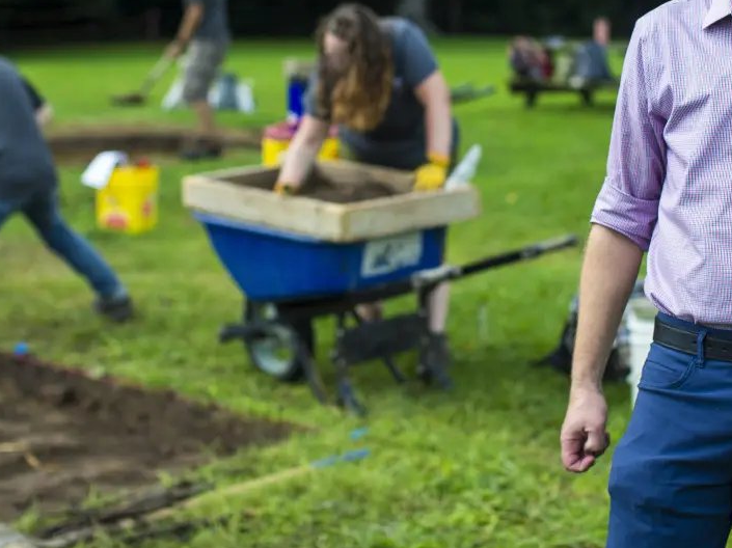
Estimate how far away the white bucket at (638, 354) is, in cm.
475.0
